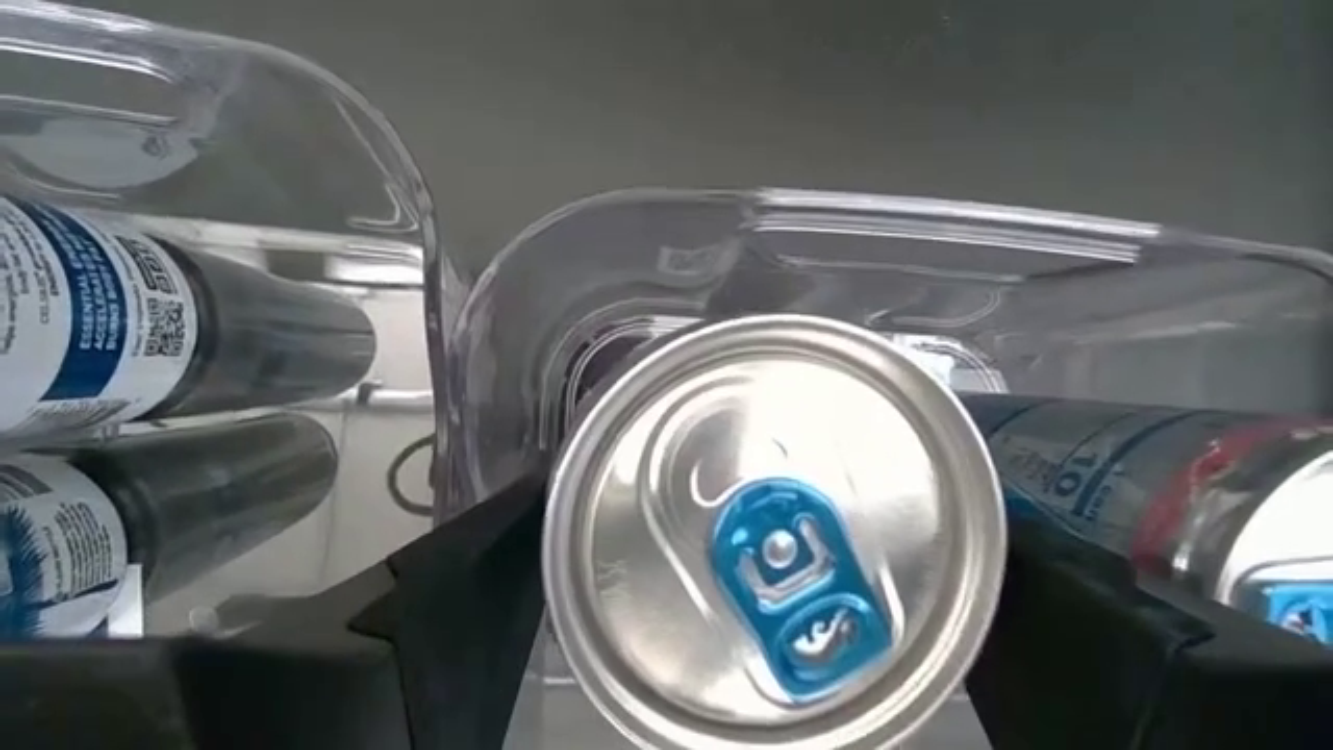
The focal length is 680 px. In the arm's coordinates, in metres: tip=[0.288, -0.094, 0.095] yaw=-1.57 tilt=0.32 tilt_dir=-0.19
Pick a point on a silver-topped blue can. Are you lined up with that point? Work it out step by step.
Silver-topped blue can: pixel (775, 551)
Going straight down, the gripper lands at: (731, 493)
Gap right in the picture ~ 0.000 m
Gap up in the picture ~ 0.000 m
Picture right, in the arm's axes = (cos(yaw), sin(yaw)) = (cos(-1.57), sin(-1.57)) = (0.001, -1.000)
Picture up, in the arm's axes = (-sin(yaw), cos(yaw)) = (1.000, 0.001)
Move = gap right * picture right + gap up * picture up = 0.000 * (0.001, -1.000) + 0.000 * (1.000, 0.001) = (0.000, 0.000) m
New position = tip + move = (0.288, -0.094) + (0.000, 0.000) = (0.288, -0.094) m
Distance to move = sqrt(0.000**2 + 0.000**2) = 0.000 m
Lined up (within 0.02 m)? 0.000 < 0.02, so yes
